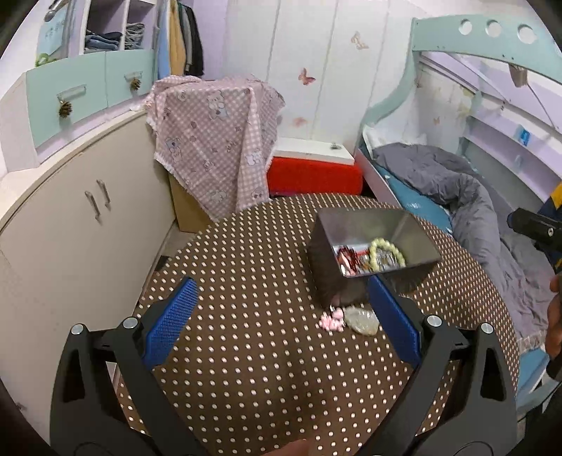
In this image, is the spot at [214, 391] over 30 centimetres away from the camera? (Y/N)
N
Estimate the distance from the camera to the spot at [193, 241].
27.2 centimetres
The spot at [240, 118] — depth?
81.9 centimetres
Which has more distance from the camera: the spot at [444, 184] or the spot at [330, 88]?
The spot at [330, 88]
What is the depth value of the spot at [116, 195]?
61.0 centimetres
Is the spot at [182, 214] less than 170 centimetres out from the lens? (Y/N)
Y
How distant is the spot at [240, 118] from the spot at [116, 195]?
57.5 centimetres
